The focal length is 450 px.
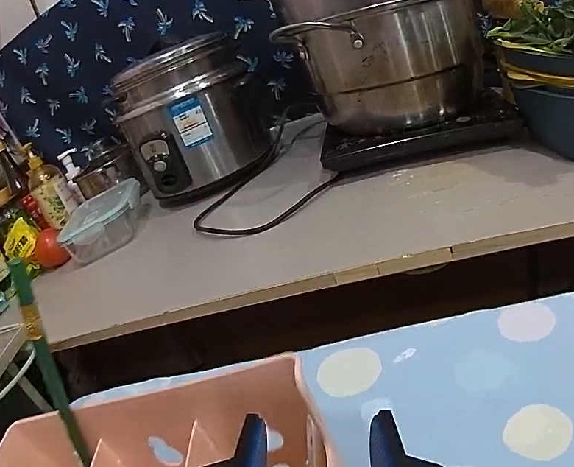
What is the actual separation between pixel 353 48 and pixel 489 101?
0.212m

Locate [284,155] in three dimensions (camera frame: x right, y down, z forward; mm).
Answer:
(-6, -145, 836)

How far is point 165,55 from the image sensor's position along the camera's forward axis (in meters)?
0.679

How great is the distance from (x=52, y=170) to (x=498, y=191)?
0.901m

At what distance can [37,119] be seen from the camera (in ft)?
3.486

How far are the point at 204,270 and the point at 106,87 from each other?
0.709 m

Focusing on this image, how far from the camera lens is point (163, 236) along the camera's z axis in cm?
70.6

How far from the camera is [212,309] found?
1.573ft

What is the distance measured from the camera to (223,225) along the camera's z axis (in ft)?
2.116

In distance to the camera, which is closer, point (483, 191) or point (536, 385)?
point (536, 385)

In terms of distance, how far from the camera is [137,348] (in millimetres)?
637

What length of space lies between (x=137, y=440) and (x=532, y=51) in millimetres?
522

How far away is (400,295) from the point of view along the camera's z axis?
20.48 inches

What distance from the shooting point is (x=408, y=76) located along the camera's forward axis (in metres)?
0.546

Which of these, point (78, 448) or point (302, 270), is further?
point (302, 270)

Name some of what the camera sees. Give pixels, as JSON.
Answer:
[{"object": "gold band", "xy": [36, 334]}]

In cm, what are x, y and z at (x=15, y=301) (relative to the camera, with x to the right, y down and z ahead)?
(-51.8, 10.6, 75.2)

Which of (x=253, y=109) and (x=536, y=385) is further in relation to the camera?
(x=253, y=109)
